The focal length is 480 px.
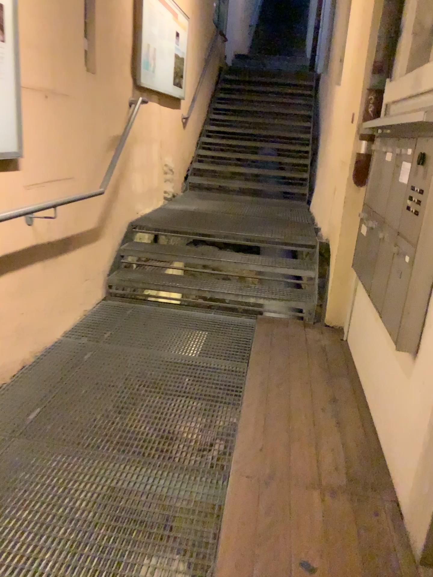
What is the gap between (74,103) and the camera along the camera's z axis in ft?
9.91

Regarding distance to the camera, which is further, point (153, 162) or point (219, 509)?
point (153, 162)

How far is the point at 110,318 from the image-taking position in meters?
3.38

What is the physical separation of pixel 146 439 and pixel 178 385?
493mm

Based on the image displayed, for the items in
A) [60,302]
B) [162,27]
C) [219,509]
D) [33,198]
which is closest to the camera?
[219,509]

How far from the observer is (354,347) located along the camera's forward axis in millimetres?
3080

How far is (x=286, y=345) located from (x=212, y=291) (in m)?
0.80

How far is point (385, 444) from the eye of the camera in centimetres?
211

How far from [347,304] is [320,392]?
0.88 m

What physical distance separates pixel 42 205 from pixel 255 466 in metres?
1.71

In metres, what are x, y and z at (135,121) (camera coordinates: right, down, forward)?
(-0.71, -1.42, 4.23)

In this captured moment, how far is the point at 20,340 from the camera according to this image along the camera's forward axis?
8.36 feet

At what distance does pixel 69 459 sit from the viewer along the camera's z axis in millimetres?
1949

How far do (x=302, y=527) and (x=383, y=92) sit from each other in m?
2.27

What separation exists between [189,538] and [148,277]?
2.45 metres

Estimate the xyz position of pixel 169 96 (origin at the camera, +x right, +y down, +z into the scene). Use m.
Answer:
(-0.48, -1.93, 4.97)

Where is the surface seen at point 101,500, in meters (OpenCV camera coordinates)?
(-0.42, 0.80, 1.75)

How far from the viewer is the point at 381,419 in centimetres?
222

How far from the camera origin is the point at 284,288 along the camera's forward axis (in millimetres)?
3727

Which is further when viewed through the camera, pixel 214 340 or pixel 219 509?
pixel 214 340

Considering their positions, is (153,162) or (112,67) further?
(153,162)

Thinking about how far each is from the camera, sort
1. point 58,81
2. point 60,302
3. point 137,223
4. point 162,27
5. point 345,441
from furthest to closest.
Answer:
point 162,27
point 137,223
point 60,302
point 58,81
point 345,441

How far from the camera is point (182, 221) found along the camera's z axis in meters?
4.35
